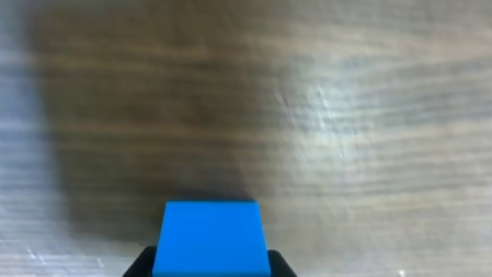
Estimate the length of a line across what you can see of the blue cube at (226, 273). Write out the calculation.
Real span ≈ 2.5 cm
Edges: (152, 273), (270, 273)
Span in pixels = 270 - 152 = 118 px
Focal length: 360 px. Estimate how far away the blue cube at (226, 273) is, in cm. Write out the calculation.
Depth = focal length × real span / span in pixels = 360 × 2.5 / 118 = 7.6 cm
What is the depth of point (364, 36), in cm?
8.1
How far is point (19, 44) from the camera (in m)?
0.079
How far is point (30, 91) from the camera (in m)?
0.084
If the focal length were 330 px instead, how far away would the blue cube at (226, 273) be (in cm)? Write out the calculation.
Depth = focal length × real span / span in pixels = 330 × 2.5 / 118 = 7.0 cm
